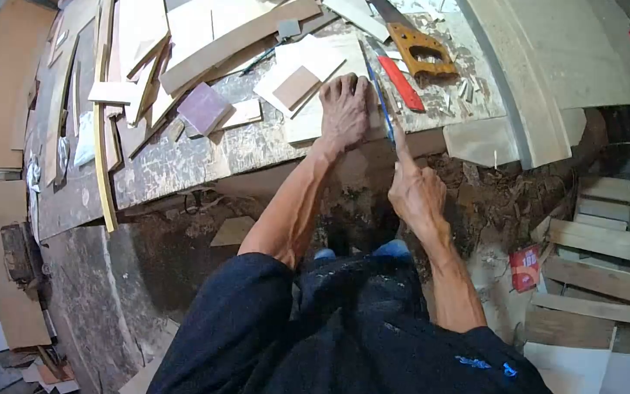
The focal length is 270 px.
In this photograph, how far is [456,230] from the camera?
1321mm

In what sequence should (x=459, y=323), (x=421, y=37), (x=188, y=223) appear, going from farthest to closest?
(x=188, y=223) → (x=421, y=37) → (x=459, y=323)

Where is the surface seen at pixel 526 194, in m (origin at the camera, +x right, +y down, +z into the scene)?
(1.269, -0.011, 1.231)

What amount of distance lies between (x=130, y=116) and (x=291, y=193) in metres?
0.436

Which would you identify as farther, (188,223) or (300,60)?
(188,223)

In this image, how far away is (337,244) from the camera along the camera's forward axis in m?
1.335

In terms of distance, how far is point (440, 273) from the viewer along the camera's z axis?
0.326 m

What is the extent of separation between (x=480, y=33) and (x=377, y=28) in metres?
0.257

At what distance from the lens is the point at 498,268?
4.103ft

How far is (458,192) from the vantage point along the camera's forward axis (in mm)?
1308

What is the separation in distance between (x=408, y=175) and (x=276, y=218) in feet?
0.636

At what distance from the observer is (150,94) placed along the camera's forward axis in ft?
1.628

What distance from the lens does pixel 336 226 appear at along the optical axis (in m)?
1.335

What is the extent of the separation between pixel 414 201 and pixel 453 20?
498mm

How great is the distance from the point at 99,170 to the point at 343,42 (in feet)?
2.148

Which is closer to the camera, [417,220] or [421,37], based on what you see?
[417,220]

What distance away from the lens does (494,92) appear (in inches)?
18.28

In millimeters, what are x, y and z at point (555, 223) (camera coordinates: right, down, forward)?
(1500, 176, 1152)

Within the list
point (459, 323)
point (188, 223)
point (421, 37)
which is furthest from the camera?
point (188, 223)

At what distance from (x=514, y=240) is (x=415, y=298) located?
125.0 cm

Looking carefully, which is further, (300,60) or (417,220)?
(300,60)

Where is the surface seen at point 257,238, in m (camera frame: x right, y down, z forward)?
(-0.067, 0.048, 0.303)

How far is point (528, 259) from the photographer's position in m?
1.149
